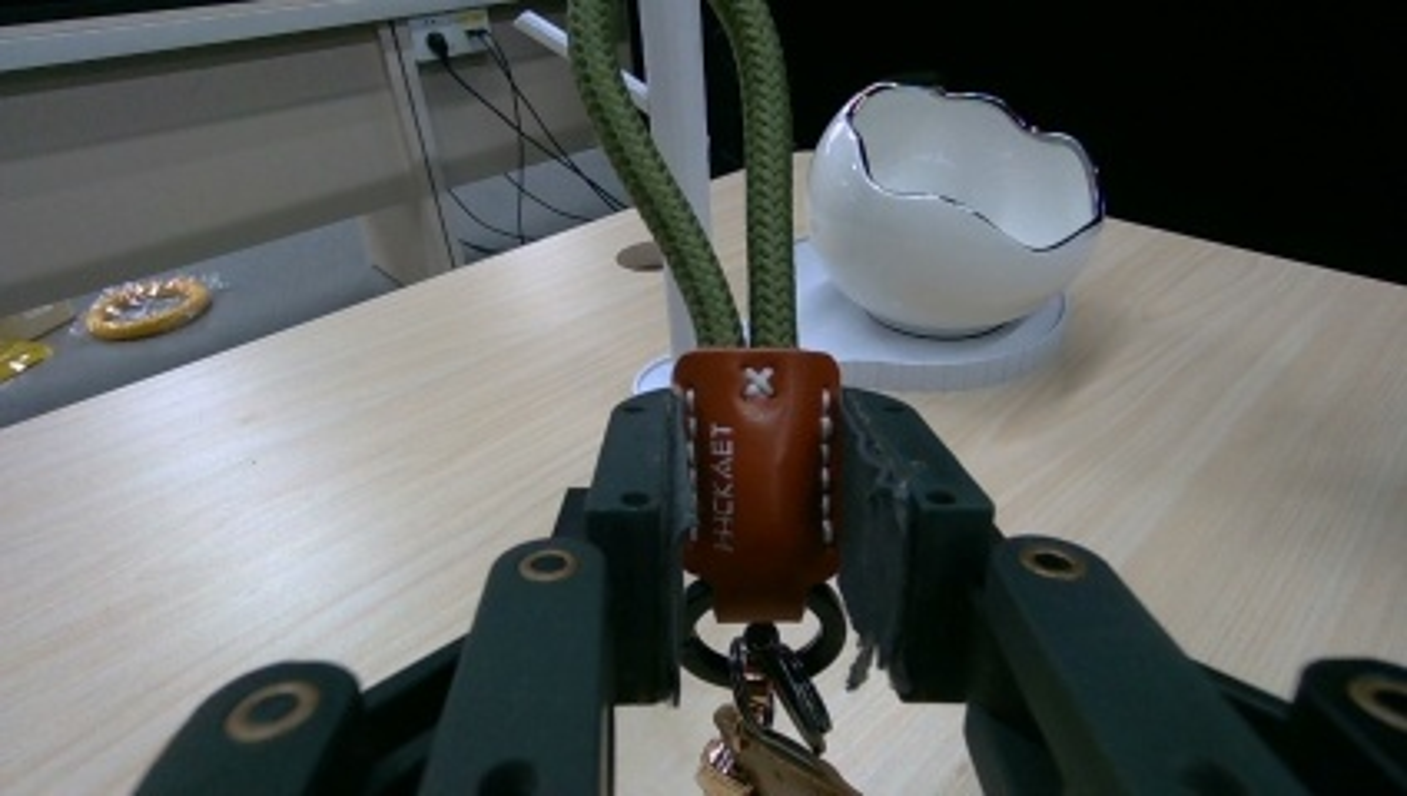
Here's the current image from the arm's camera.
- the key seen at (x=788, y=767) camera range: 90 mm.
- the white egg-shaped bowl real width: 124 mm.
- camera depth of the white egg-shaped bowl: 289 mm.
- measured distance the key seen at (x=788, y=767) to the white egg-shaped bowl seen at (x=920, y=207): 247 mm.
